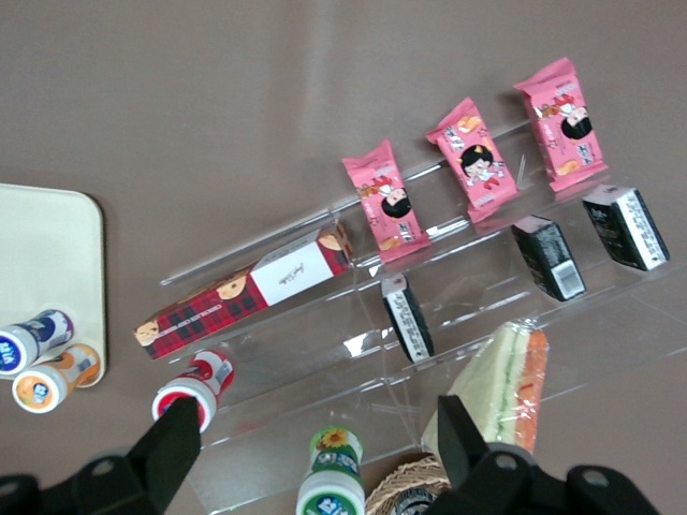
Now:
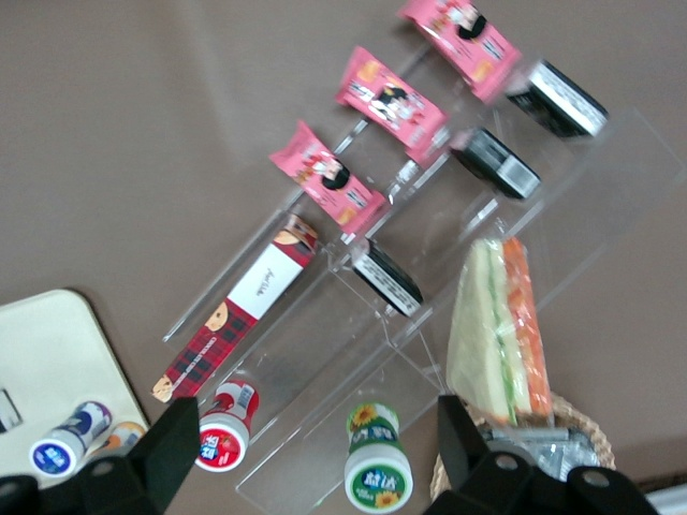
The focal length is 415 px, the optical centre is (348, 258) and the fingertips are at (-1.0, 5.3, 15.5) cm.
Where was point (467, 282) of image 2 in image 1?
[486, 356]
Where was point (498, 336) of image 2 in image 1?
[499, 419]
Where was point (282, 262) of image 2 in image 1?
[317, 263]
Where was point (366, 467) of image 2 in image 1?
[325, 492]
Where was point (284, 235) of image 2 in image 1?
[331, 239]
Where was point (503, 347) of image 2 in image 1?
[502, 431]
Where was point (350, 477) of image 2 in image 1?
[306, 497]
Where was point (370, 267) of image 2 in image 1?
[400, 304]
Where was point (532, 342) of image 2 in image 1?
[528, 438]
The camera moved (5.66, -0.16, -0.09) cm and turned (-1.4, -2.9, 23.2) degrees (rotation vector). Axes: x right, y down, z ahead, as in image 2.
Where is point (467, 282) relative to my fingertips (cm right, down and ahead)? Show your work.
Match in image 1: (486, 356)
Lens distortion: small
Without the rotation = (486, 356) rotated by (1.4, 2.9, -23.2) degrees = (535, 280)
Disparity in x = 535 - 467 = 68 px
Pixels from centre = 535 - 348 = 187 px
Depth = (focal length · move right - pixels from centre · move ahead) / disparity = (415 · 5.66 - 187 · (-0.09)) / 68 = (2348.9 - (-16.83)) / 68 = 2365.73 / 68 = 34.8 cm
Right of the camera = (x - centre x) · depth / focal length = (467 - 348) · 34.8 / 415 = 10.0 cm
Down from the camera = (y - centre y) · depth / focal length = (282 - 258) · 34.8 / 415 = 2.0 cm
From the fingertips = (right, down, depth) - fingertips = (10.0, 2.0, 34.8) - (-1.0, 5.3, 15.5) = (11.0, -3.3, 19.3) cm
Between the fingers? no
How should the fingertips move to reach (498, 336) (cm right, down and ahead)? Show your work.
Match in image 1: (499, 419)
Lens distortion: small
Without the rotation = (499, 419) rotated by (1.4, 2.9, -23.2) degrees = (572, 334)
Disparity in x = 572 - 498 = 74 px
Pixels from centre = 572 - 348 = 224 px
Depth = (focal length · move right - pixels from centre · move ahead) / disparity = (415 · 5.66 - 224 · (-0.09)) / 74 = (2348.9 - (-20.16)) / 74 = 2369.06 / 74 = 32.0 cm
Right of the camera ≈ 11.7 cm
Down from the camera ≈ 6.1 cm
From the fingertips = (right, down, depth) - fingertips = (11.7, 6.1, 32.0) - (-1.0, 5.3, 15.5) = (12.7, 0.8, 16.5) cm
Between the fingers? no
